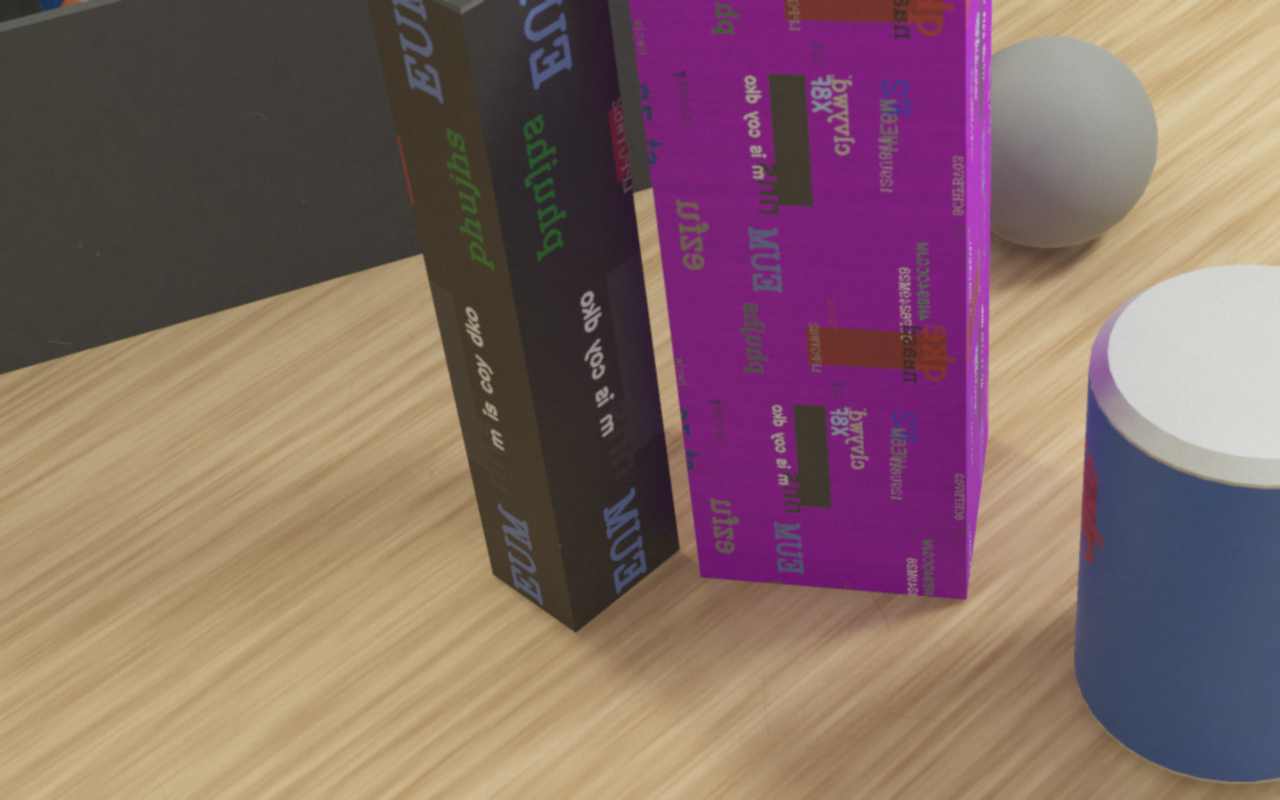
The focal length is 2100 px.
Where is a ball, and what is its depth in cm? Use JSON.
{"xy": [1066, 141], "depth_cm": 63.3}
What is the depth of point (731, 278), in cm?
51.1
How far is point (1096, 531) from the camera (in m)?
0.49
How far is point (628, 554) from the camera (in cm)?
57.8
